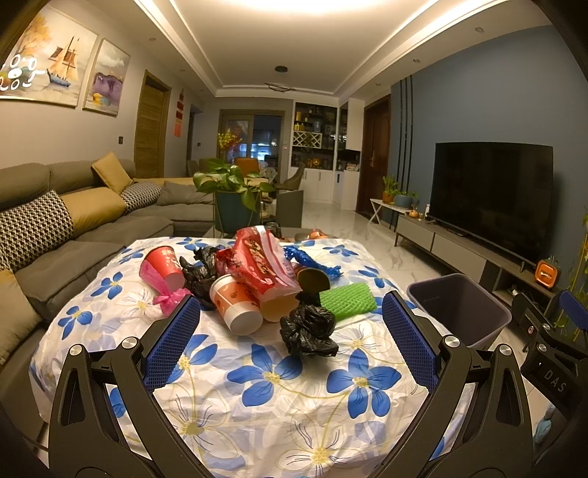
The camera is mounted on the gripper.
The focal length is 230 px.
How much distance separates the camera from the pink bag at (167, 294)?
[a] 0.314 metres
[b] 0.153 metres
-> [a]
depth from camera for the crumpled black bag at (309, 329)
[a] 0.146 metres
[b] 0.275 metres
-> [b]
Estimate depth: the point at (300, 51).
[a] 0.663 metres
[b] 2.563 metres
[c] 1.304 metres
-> [b]
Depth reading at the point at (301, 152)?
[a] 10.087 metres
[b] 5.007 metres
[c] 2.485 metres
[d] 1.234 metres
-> [b]
